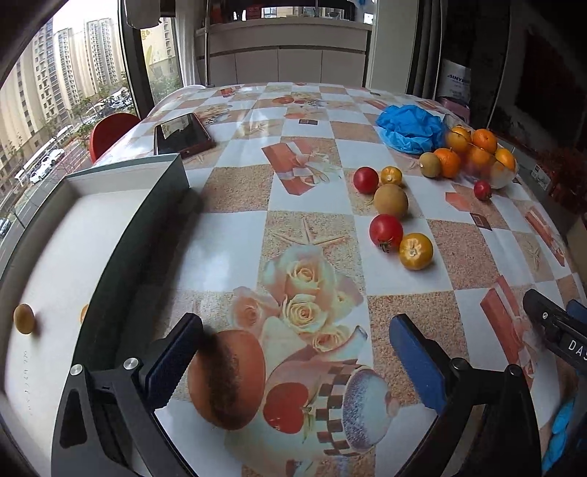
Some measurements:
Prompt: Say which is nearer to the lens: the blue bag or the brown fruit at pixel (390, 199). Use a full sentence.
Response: Out of the blue bag and the brown fruit at pixel (390, 199), closest to the camera is the brown fruit.

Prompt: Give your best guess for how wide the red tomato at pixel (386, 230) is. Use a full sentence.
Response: The breadth of the red tomato at pixel (386, 230) is about 2.3 centimeters.

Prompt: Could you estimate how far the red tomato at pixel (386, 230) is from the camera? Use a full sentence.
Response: The camera is separated from the red tomato at pixel (386, 230) by 13.2 centimeters.

